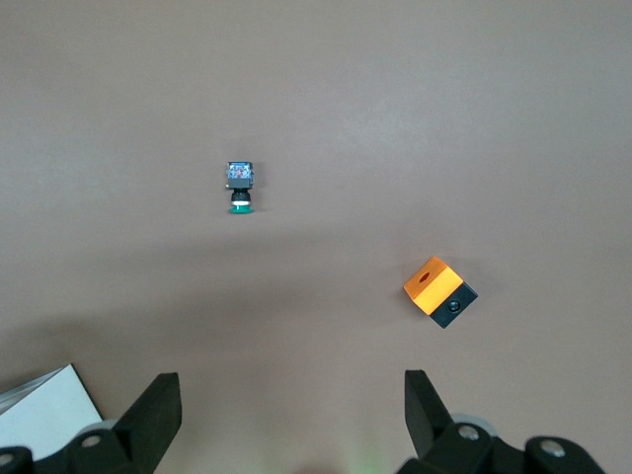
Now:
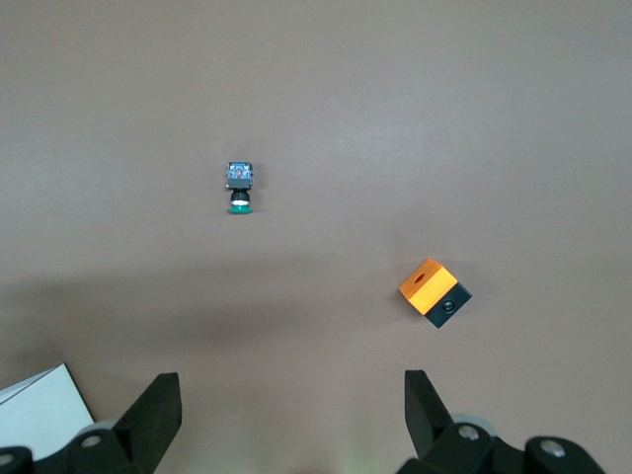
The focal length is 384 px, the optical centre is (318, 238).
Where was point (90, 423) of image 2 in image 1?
[95, 422]
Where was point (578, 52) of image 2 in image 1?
[593, 39]
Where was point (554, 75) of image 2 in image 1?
[566, 64]
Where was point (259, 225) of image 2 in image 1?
[260, 225]
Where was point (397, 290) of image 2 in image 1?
[402, 289]
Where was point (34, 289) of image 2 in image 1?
[38, 291]
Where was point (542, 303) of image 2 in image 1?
[551, 301]
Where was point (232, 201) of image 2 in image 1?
[233, 202]
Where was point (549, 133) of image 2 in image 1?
[560, 126]
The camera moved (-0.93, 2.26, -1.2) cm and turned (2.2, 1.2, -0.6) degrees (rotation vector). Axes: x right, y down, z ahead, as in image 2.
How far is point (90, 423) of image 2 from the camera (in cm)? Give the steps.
Same point in image 1: (95, 422)
Lens distortion: small
Without the rotation = (95, 422) rotated by (-2.2, -1.2, 0.6) degrees = (78, 440)
Shift in y = 440 − 423 = 17 px
Pixels from centre = 440 − 238 = 202 px
Depth = (focal length × move down − pixels from centre × move ahead) / shift = (384 × 2.26 − 202 × (-1.2)) / 17 = (867.84 − (-242.4)) / 17 = 1110.24 / 17 = 65.3 cm
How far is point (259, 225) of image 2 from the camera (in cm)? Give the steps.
Same point in image 1: (260, 225)
Lens distortion: small
Without the rotation = (260, 225) rotated by (-2.2, -1.2, 0.6) degrees = (252, 239)
Shift in y = 239 − 225 = 14 px
Pixels from centre = 239 − 238 = 1 px
Depth = (focal length × move down − pixels from centre × move ahead) / shift = (384 × 2.26 − 1 × (-1.2)) / 14 = (867.84 − (-1.2)) / 14 = 869.04 / 14 = 62.1 cm
